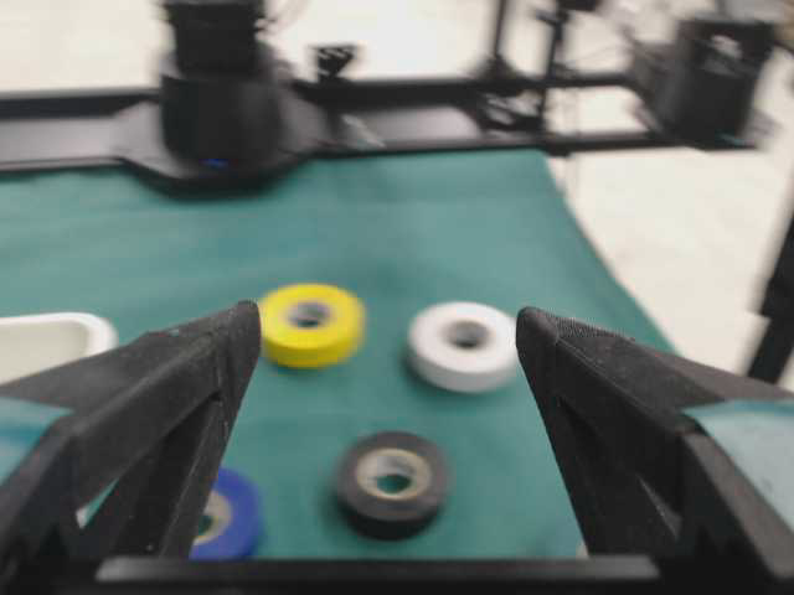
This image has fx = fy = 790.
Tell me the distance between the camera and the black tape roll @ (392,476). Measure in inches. I'd say 18.8 inches.
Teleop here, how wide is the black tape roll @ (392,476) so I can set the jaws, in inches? 2.6 inches
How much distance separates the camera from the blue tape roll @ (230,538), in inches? Approximately 16.6 inches.
